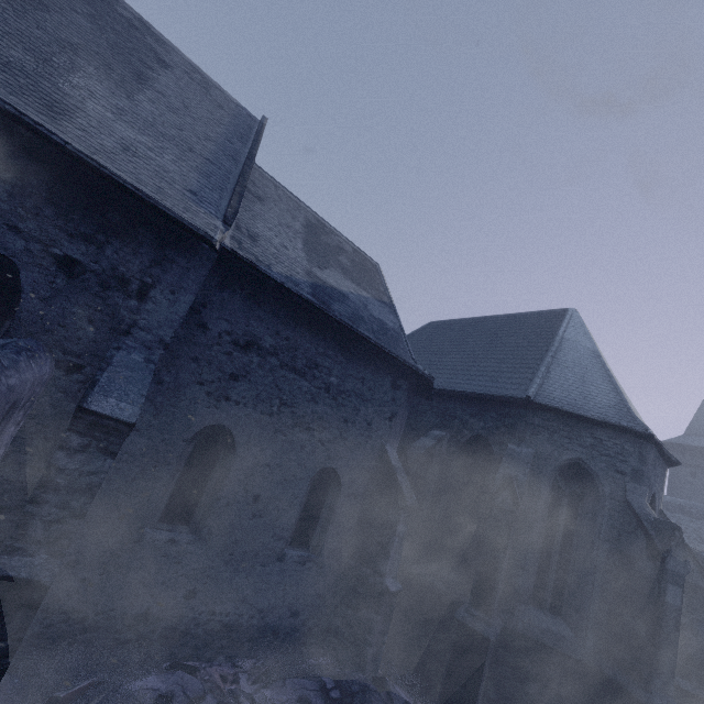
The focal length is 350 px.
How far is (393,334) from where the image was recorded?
405 inches

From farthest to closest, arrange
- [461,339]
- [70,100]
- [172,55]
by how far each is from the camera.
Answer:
[461,339]
[172,55]
[70,100]

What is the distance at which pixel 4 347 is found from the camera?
4199 millimetres

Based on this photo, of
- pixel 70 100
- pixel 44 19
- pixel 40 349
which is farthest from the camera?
pixel 44 19

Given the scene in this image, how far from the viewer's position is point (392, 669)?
838 centimetres

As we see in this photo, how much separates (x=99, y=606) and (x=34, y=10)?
10.6 m

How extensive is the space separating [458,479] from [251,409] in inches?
259

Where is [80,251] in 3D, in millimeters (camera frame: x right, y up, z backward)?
(-4158, 1544, -5398)

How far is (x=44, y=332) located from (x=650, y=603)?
1192 centimetres

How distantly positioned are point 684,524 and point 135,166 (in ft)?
96.6

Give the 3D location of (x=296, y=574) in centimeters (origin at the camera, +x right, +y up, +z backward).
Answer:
(-124, -497, -786)

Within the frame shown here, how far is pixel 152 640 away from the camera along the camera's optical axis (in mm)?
6191

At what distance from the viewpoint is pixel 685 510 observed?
20828 millimetres

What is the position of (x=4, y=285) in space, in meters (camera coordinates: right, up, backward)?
(-5.07, 0.97, -5.14)

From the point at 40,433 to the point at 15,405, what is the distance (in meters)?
1.38

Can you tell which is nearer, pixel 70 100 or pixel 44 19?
pixel 70 100

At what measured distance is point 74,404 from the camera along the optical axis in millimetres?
5312

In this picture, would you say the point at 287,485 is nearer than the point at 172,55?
Yes

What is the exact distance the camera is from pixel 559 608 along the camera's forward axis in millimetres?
8266

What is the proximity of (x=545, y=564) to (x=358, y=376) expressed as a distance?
6440mm

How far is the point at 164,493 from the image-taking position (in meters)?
6.52

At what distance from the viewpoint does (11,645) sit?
12.7 ft

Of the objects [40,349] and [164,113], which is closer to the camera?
[40,349]
